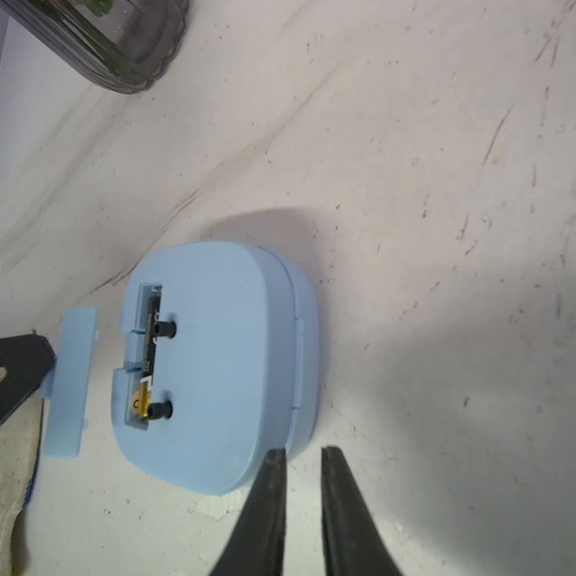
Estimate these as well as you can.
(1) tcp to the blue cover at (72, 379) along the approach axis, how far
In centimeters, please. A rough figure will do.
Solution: Roughly 4 centimeters ahead of the tips.
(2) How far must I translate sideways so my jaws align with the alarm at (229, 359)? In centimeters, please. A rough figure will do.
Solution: 3 centimeters to the left, approximately.
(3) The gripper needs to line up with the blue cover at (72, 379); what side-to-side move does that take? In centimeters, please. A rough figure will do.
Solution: That's 10 centimeters to the left.
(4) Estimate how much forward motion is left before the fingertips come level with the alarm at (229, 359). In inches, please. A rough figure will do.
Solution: About 1 inch along the axis.
